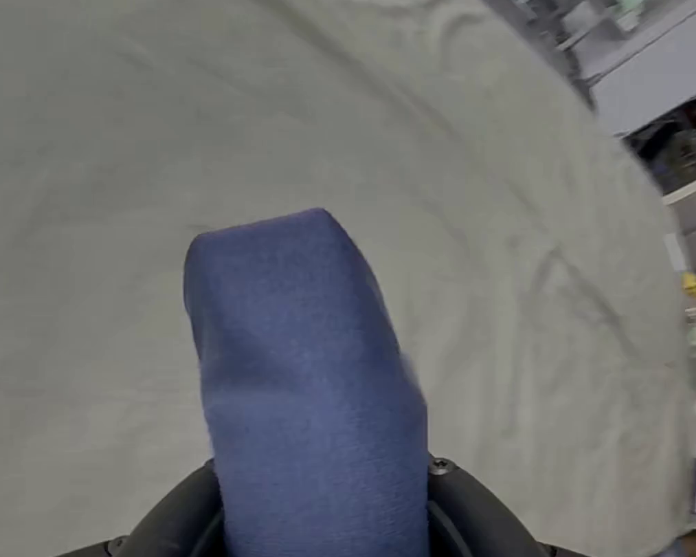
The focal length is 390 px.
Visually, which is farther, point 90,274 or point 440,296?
point 440,296

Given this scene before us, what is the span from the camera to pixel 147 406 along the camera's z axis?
201mm

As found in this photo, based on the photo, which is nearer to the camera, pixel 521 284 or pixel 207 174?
pixel 207 174

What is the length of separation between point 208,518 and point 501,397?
33.2 centimetres

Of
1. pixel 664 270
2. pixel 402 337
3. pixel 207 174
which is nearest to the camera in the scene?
pixel 207 174

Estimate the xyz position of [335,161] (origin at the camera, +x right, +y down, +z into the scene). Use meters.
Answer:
(-0.010, -0.102, 0.333)

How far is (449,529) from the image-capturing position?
2.78 inches

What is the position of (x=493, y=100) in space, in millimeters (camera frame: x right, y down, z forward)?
(237, -287, 565)

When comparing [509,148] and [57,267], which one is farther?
[509,148]

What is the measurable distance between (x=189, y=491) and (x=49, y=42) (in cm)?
35.7

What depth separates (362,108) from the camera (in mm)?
378

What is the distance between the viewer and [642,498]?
46.7cm

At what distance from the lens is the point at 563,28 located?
3.636 metres

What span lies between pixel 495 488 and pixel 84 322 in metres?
0.352

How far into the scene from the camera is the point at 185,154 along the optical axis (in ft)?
0.860

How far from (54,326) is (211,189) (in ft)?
0.467

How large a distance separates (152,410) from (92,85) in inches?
9.62

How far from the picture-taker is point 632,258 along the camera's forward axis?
0.699 m

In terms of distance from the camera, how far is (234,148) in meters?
0.286

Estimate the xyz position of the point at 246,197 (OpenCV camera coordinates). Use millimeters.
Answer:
(-75, -60, 277)

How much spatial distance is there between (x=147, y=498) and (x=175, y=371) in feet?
0.260

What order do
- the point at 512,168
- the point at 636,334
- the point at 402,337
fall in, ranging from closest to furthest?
the point at 402,337
the point at 512,168
the point at 636,334

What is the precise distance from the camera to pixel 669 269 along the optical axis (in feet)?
2.883
